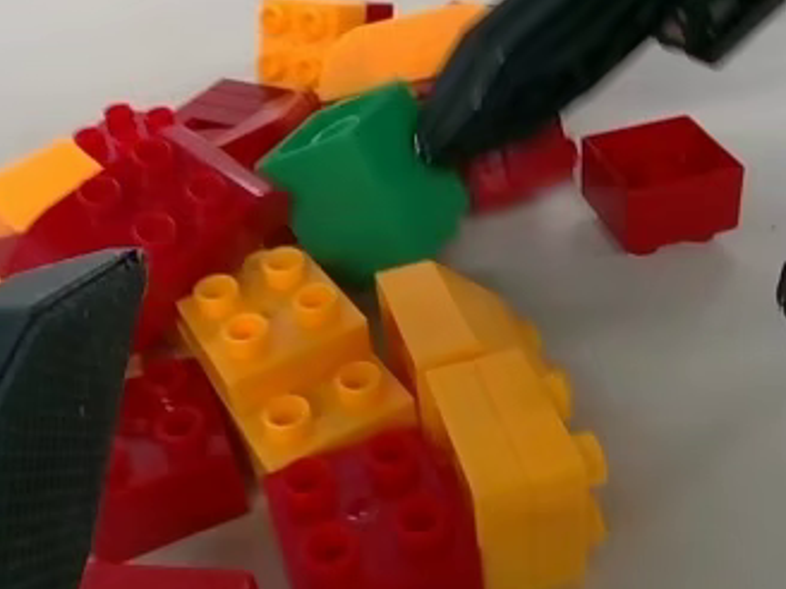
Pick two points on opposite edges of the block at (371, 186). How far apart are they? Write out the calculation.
Real size ≈ 3.5 cm
Edges: (294, 231), (421, 158)
Apparent size = sqrt((421 - 294)^2 + (231 - 158)^2) = 146 px
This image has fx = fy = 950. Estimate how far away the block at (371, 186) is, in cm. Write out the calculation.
Distance from the camera = focal length * real size / apparent size = 950 * 3.5 / 146 = 22.8 cm
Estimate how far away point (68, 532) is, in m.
0.082
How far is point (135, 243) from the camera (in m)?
0.199
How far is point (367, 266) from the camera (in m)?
0.227
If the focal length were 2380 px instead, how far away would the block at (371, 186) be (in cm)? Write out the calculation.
Distance from the camera = focal length * real size / apparent size = 2380 * 3.5 / 146 = 57.1 cm
